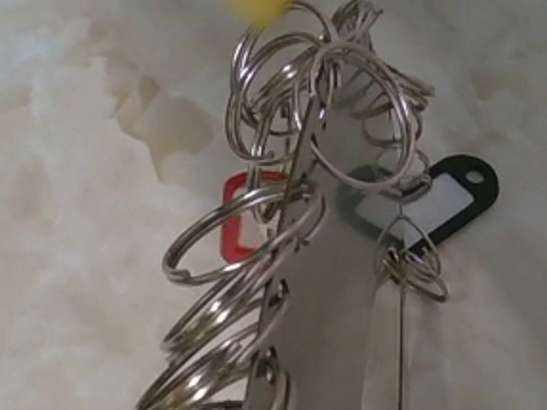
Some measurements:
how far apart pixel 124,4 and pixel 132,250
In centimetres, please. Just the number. 10.7
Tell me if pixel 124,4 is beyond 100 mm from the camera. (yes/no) Yes.
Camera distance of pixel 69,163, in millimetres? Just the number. 262
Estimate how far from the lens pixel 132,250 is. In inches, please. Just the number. 9.5
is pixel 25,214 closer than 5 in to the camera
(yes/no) No.
